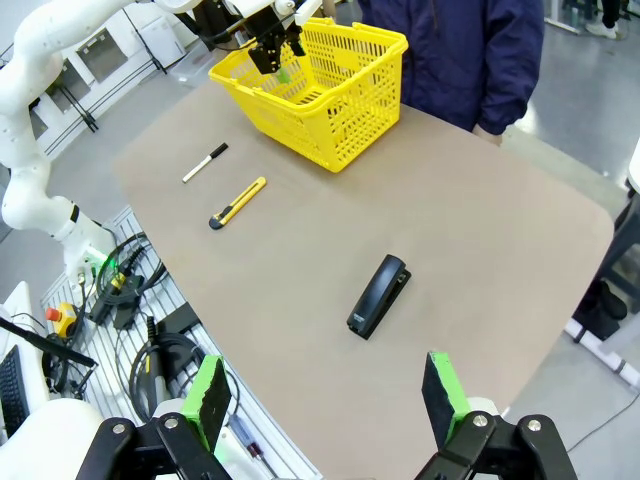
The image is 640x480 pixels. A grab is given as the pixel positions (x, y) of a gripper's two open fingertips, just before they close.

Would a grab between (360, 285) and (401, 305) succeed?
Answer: Yes

